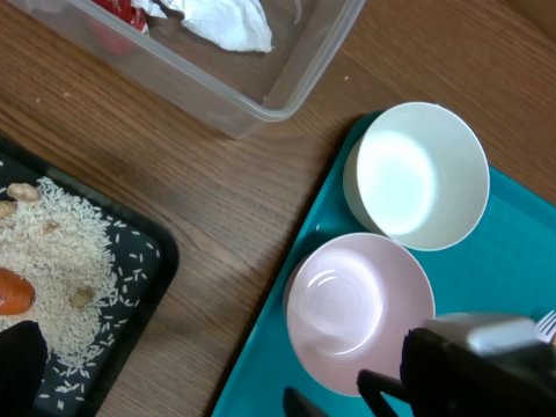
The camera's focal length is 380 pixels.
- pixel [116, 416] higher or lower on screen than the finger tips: Lower
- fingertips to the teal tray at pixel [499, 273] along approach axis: 23 cm
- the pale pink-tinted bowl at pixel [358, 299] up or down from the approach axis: Down
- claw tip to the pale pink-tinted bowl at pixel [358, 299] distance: 26 cm
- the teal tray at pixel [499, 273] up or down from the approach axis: Down
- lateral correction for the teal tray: Right
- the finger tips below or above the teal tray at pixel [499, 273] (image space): Below
